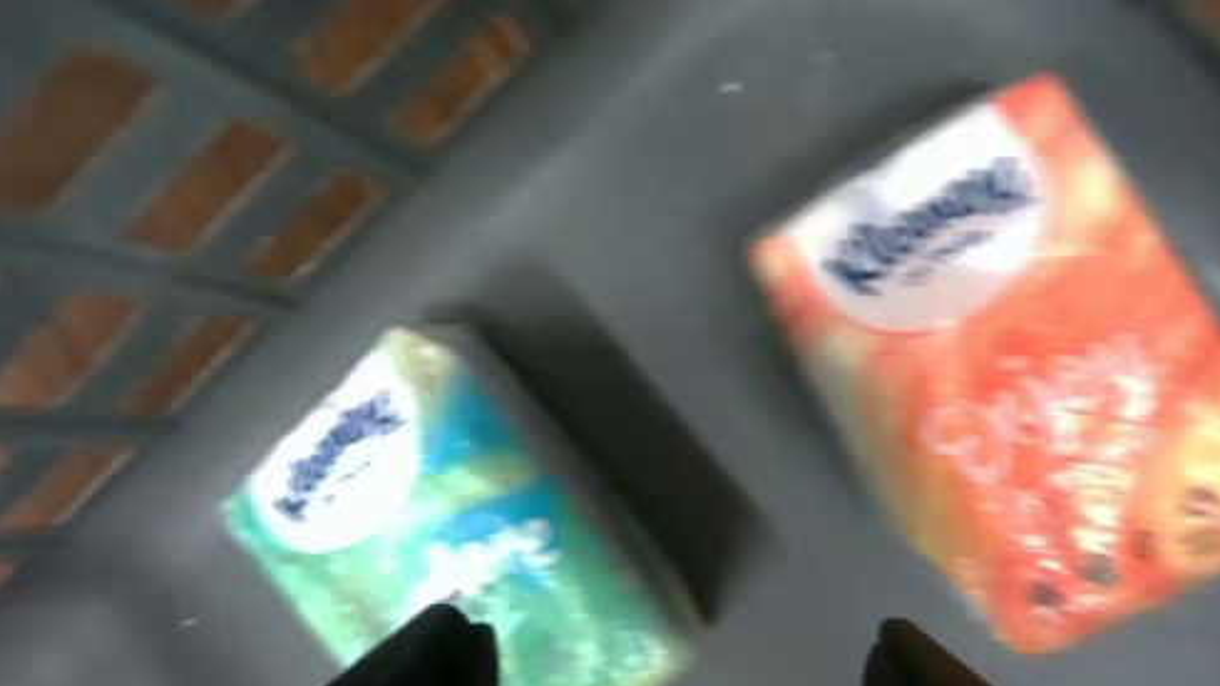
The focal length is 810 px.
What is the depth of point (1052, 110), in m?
0.115
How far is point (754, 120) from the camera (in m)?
0.150
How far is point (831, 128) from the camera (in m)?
0.147
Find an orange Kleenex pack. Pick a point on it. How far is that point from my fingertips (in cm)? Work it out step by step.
Where the fingertips would meet: at (664, 653), depth ≈ 9.5 cm
Orange Kleenex pack: at (1084, 456), depth ≈ 11.3 cm
Forward = object depth − fingertip depth = 11.3 − 9.5 = 1.8 cm
Right of the fingertips ≈ 5.9 cm
Down from the fingertips ≈ -2.1 cm
Distance = √(forward² + right² + down²) = √(1.8² + 5.9² + (-2.1)²) = 6.5 cm
